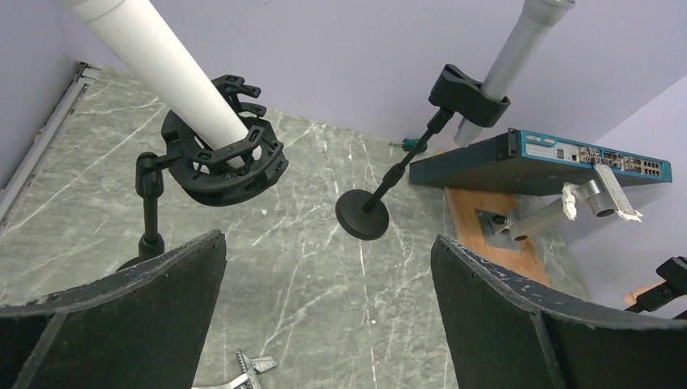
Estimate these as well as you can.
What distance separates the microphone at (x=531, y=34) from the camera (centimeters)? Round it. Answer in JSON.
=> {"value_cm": 38}
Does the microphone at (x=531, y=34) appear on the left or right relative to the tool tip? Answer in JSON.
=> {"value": "right"}
